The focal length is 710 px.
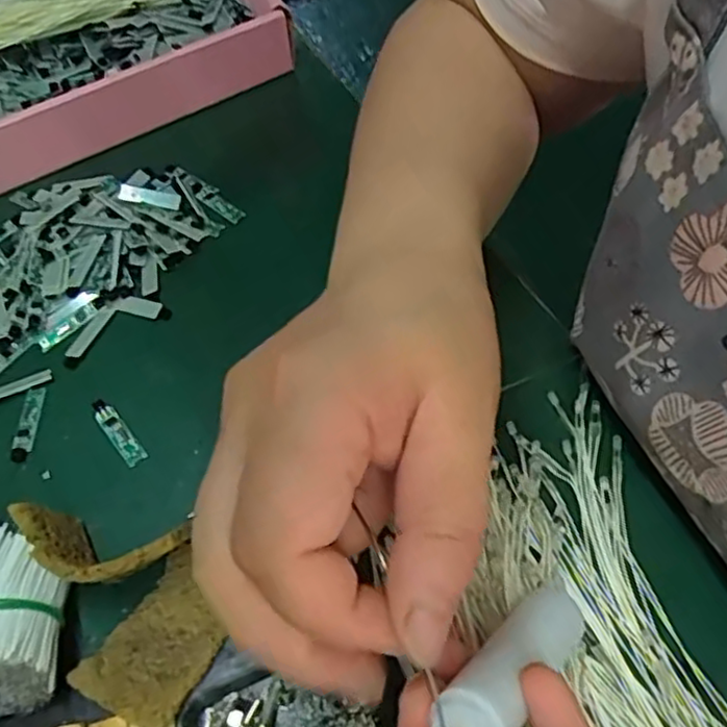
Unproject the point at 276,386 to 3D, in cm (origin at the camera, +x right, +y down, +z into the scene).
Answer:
(-1.9, 0.5, 15.8)

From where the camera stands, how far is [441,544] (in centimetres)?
15.6

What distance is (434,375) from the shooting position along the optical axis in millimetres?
168

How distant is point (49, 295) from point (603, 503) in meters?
0.266

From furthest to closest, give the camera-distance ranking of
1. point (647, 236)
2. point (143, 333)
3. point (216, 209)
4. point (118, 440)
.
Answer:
point (216, 209) → point (143, 333) → point (118, 440) → point (647, 236)

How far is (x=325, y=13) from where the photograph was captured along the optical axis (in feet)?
6.788

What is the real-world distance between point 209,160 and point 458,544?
1.045 ft

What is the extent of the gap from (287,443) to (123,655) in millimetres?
138

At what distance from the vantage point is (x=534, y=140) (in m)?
0.324

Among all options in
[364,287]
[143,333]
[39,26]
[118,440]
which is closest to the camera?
[364,287]

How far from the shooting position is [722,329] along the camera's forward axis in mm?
219

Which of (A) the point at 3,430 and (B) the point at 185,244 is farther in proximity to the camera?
(B) the point at 185,244

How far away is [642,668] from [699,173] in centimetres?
15.8

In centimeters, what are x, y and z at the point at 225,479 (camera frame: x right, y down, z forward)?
(-3.1, 2.6, 15.9)

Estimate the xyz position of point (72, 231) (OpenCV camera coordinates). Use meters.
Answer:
(-0.150, -0.068, 0.364)

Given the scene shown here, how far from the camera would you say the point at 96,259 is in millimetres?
351

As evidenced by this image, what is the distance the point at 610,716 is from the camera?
22.5 centimetres

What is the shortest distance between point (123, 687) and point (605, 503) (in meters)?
0.180

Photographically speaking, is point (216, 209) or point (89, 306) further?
point (216, 209)

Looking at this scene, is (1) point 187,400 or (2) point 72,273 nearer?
(1) point 187,400

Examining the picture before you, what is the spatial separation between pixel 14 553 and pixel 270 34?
0.319 m

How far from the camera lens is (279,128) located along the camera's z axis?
1.411 ft

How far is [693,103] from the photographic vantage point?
22.4 cm
